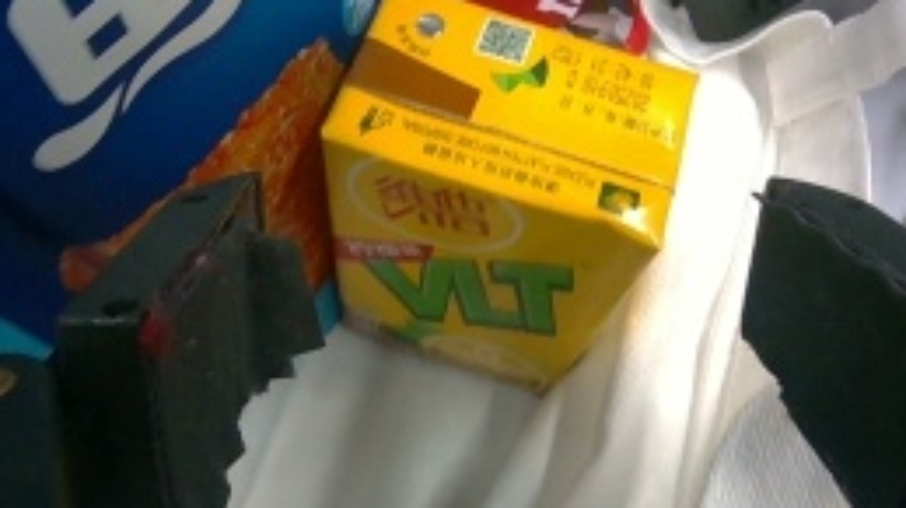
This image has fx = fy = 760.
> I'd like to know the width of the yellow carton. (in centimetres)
6.2 cm
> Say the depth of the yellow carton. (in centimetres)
13.8 cm
